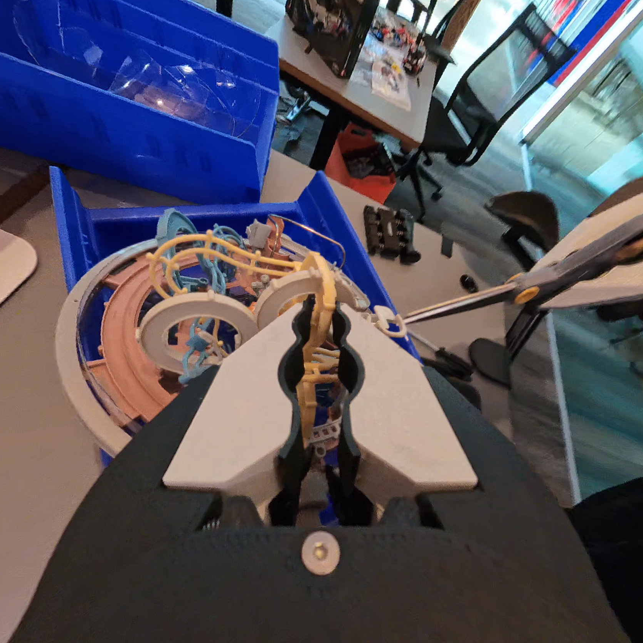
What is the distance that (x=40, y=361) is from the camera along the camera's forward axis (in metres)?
0.245

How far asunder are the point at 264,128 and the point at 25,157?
0.824 feet

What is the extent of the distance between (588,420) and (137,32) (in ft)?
8.512

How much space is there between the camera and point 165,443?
70 mm

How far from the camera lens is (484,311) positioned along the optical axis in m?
0.464

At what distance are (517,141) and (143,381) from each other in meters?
4.525

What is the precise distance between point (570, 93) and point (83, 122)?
14.146 ft

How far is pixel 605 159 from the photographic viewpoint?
338.9cm

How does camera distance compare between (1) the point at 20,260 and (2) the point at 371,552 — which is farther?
(1) the point at 20,260

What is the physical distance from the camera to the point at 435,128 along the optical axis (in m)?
1.845

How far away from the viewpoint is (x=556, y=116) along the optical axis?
127.43 inches

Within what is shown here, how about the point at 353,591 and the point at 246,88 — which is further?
the point at 246,88

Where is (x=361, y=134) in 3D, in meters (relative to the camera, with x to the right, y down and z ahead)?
(0.248, -1.147, 1.996)

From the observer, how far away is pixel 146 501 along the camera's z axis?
2.30 inches

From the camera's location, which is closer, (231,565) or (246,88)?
(231,565)

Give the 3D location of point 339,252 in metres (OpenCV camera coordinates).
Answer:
(0.017, -0.064, 0.301)

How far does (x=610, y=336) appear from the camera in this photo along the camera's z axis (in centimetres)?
240.6

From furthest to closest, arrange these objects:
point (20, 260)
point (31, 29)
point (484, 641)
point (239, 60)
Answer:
point (239, 60), point (31, 29), point (20, 260), point (484, 641)

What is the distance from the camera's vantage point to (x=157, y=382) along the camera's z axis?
0.541 ft

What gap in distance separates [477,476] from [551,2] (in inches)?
255.06

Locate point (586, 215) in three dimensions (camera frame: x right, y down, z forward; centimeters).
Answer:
(276.2, -108.2, 329.3)

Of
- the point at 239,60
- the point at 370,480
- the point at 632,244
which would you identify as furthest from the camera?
the point at 239,60

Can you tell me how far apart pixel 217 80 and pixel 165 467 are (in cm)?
50.2
